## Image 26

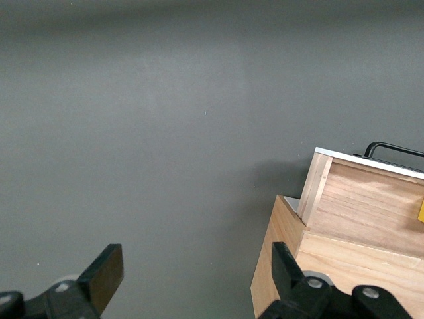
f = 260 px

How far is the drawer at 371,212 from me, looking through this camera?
Roughly 0.478 m.
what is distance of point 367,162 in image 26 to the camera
Roughly 0.397 m.
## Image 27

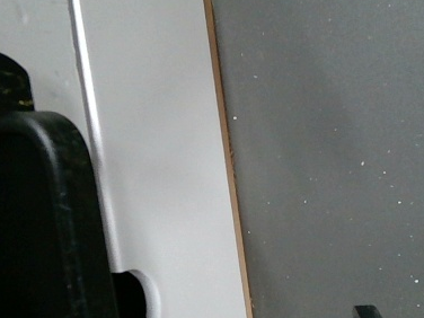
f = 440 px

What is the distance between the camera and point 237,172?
Roughly 0.283 m.
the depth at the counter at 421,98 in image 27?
Roughly 0.221 m.
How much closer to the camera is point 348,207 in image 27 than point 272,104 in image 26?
0.326 m.
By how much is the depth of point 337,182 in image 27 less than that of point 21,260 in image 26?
0.417 m.
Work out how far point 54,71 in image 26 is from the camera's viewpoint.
Roughly 0.577 m.
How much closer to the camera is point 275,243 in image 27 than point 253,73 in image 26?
0.289 m.
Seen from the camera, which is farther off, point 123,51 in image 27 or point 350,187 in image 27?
Point 350,187 in image 27.
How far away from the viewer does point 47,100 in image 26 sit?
Roughly 0.589 m.
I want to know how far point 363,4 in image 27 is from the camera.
Roughly 0.230 m.
